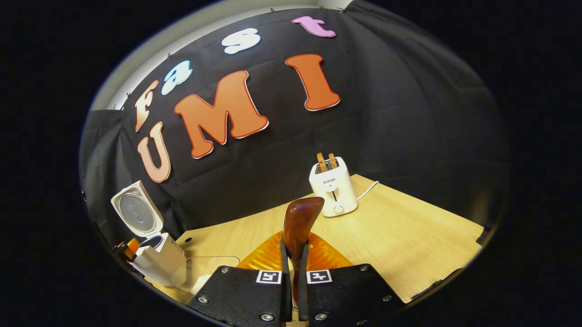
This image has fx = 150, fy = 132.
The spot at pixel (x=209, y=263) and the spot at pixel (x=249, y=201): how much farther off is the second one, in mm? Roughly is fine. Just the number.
230
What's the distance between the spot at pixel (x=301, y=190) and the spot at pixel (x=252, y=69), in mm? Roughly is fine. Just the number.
588
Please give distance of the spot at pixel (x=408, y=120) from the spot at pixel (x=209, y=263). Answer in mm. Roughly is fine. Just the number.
971
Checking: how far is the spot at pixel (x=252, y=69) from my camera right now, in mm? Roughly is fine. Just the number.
415
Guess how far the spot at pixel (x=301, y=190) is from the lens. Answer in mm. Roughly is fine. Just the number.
600
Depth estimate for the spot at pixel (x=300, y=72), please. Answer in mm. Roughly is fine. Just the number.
438
